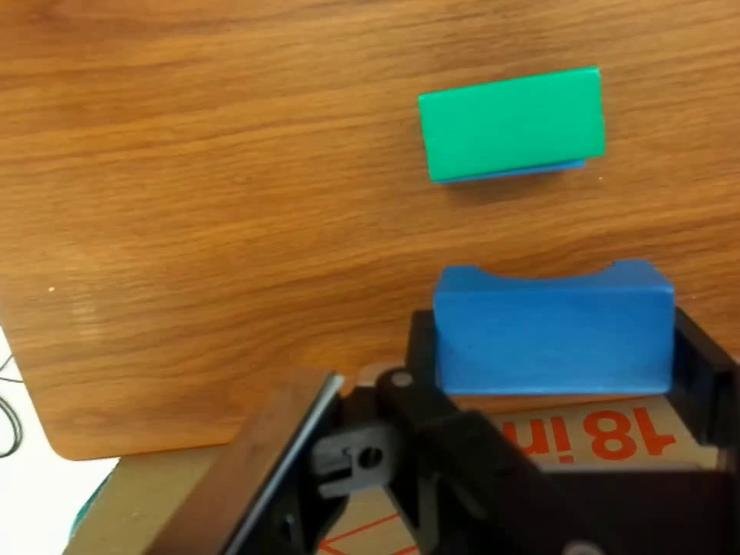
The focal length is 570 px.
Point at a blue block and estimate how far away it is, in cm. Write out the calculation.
Pixel: (570, 336)
Endpoints: (437, 329), (674, 326)
Size in pixels = sqrt((674 - 437)^2 + (329 - 326)^2) = 237 px
Actual size ≈ 6.2 cm
Distance from the camera = focal length * actual size / size in pixels = 570 * 6.2 / 237 = 14.9 cm
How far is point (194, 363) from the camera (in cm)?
29.0
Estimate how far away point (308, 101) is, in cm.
25.0
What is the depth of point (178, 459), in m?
0.303
